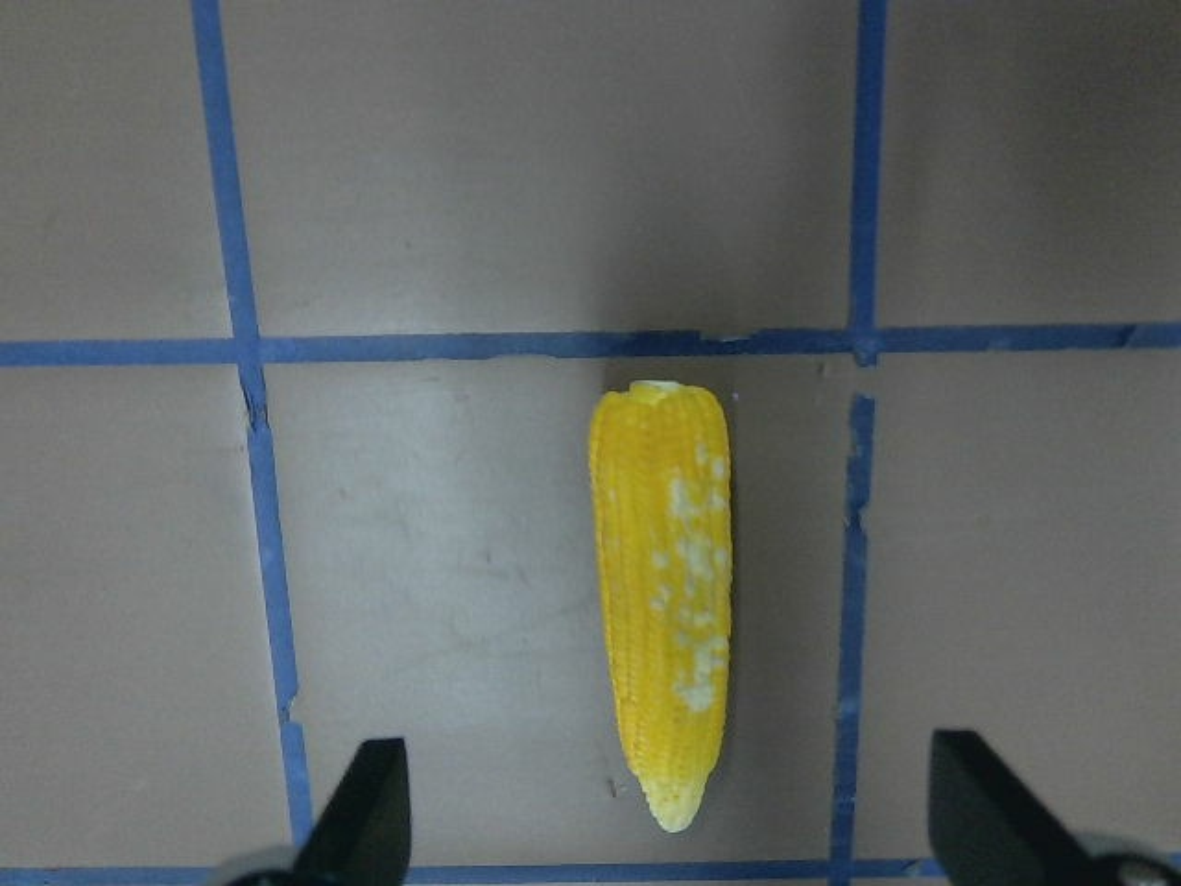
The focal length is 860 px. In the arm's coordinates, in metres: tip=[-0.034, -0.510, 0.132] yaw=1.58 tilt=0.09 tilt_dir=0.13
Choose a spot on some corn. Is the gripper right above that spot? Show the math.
Corn: pixel (657, 434)
Spot straight below the gripper: (628, 525)
Offset right in the image ≈ 0.011 m
Offset up in the image ≈ 0.032 m
Image right, in the arm's axes = (cos(yaw), sin(yaw)) = (cos(1.58), sin(1.58)) = (-0.009, 1.000)
Image up, in the arm's axes = (-sin(yaw), cos(yaw)) = (-1.000, -0.009)
Move = offset right × image right + offset up × image up = 0.011 × (-0.009, 1.000) + 0.032 × (-1.000, -0.009) = (-0.032, 0.011) m
Goal = tip + move = (-0.034, -0.510) + (-0.032, 0.011) = (-0.066, -0.499) m
Length of the move = √((-0.032)² + 0.011²) = 0.034 m
Lined up (within 0.02 m)? 0.034 ≥ 0.02, so no
